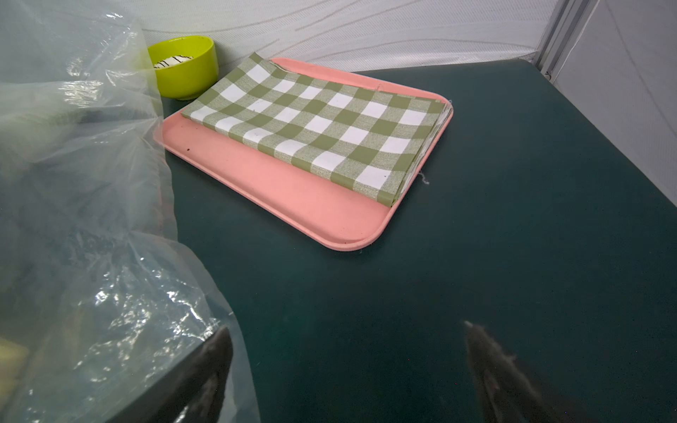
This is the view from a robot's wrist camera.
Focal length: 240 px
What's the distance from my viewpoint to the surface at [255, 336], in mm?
159 mm
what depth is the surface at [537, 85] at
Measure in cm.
34 cm
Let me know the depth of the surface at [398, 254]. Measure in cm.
19 cm
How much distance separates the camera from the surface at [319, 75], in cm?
37 cm
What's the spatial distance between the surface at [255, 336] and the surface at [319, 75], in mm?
350 mm
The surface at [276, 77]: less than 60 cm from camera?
Yes
